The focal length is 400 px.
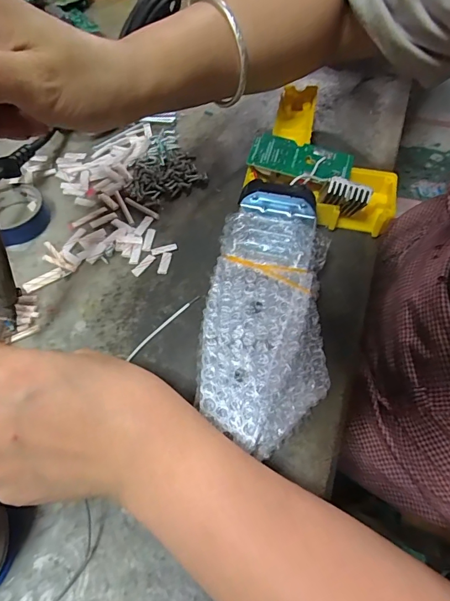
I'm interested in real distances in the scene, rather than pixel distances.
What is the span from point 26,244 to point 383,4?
0.321 m

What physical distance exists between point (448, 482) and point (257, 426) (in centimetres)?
25.1

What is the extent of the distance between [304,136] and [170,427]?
0.281 metres

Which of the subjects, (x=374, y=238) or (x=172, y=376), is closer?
(x=172, y=376)

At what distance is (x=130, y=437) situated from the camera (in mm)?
181

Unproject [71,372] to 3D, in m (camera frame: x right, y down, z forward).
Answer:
(-0.070, 0.032, 0.183)

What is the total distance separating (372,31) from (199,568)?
14.25 inches

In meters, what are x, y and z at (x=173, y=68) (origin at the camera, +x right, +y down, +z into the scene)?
(-0.030, -0.137, 0.239)

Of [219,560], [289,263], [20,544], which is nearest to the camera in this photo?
[219,560]

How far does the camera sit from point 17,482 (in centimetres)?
17.6

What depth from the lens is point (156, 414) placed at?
0.616ft

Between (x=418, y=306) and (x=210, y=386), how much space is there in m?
0.269

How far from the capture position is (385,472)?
1.437 feet

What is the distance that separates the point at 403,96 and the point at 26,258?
39.8cm

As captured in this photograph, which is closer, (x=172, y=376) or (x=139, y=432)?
(x=139, y=432)

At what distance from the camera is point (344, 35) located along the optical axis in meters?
0.323

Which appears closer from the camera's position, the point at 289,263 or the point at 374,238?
the point at 289,263

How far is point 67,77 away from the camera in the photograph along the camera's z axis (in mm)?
192

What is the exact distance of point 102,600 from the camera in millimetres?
202

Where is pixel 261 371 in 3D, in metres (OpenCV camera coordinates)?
(0.022, 0.043, 0.244)

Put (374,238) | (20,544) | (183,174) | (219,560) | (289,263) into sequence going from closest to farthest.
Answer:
(219,560) → (20,544) → (289,263) → (374,238) → (183,174)

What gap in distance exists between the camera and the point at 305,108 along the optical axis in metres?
0.369

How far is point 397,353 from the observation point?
0.420 metres
